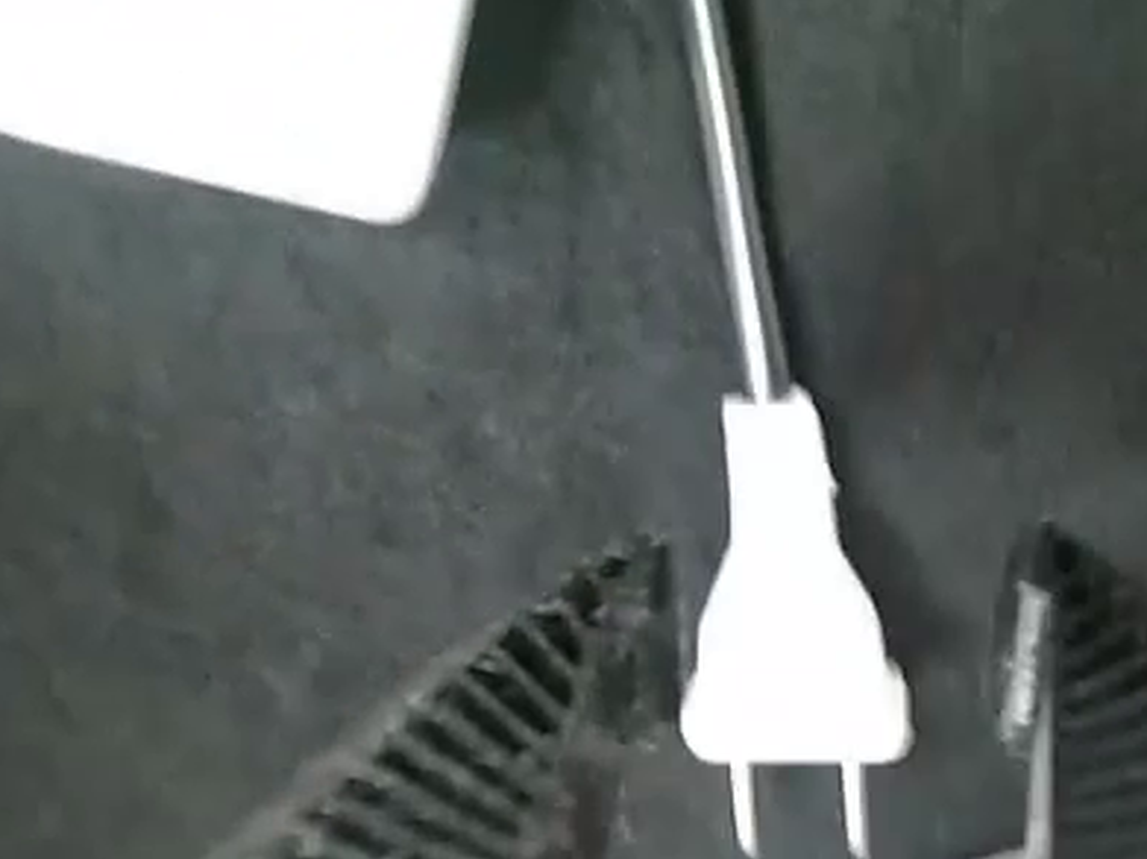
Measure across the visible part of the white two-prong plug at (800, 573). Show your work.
Physical span ≈ 3.9 cm
Edge pixels: (795, 764), (805, 395)
Span in the image = sqrt((805 - 795)^2 + (764 - 395)^2) = 369 px
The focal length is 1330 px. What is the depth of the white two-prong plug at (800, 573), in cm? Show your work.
Depth = focal length * physical span / span in the image = 1330 * 3.9 / 369 = 14.1 cm
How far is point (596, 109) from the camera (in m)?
0.129
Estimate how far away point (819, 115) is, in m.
0.128
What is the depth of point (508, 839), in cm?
9.3
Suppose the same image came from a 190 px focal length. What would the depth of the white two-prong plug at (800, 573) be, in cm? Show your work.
Depth = focal length * physical span / span in the image = 190 * 3.9 / 369 = 2.0 cm
